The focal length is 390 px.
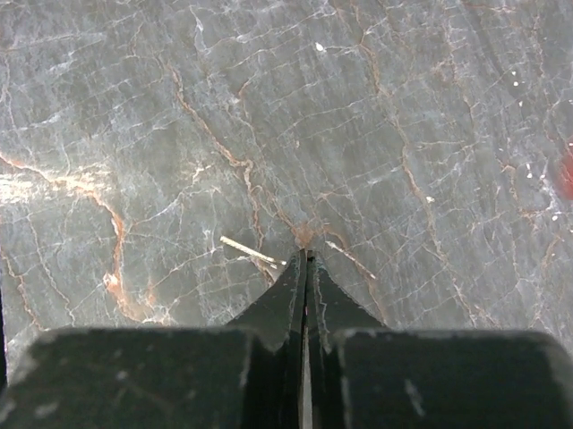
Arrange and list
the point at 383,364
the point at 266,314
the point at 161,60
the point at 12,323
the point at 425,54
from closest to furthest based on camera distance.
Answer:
the point at 383,364, the point at 266,314, the point at 12,323, the point at 161,60, the point at 425,54

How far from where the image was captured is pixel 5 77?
0.182 m

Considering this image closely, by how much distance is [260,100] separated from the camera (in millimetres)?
204

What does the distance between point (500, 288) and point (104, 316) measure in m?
0.210

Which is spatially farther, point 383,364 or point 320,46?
point 320,46

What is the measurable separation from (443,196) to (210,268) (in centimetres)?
13.6

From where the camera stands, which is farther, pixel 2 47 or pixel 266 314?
pixel 2 47

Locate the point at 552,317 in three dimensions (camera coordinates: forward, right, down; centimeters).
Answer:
(22.3, 16.2, 6.3)

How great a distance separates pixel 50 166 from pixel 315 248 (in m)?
0.129

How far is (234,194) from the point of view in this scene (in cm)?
19.5

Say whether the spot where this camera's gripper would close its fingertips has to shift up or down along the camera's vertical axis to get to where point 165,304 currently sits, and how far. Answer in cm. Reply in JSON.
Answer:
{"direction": "down", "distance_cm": 2.4}

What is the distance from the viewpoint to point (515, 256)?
22.3cm

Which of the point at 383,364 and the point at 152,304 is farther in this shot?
the point at 152,304

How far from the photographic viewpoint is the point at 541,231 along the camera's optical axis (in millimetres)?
229

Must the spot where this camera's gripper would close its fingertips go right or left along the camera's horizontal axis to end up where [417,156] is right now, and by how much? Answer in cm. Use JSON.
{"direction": "right", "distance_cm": 6.8}

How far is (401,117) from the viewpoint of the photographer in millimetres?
220

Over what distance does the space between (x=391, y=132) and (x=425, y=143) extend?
0.022 m

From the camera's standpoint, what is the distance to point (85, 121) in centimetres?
18.6

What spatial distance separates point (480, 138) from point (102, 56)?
213 millimetres

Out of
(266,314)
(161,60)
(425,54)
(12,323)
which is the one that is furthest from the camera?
(425,54)

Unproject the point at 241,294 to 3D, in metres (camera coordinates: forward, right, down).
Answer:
(0.190, -0.022, 0.039)

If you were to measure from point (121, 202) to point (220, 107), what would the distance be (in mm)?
67

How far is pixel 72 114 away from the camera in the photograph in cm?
18.5

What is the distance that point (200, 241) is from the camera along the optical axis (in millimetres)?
189

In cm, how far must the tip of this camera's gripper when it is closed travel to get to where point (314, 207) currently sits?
5.8

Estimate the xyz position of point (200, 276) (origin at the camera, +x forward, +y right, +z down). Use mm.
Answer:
(187, -41, 30)

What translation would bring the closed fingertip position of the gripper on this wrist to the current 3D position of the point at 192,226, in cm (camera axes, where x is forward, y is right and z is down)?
(4.0, -5.3, -1.1)
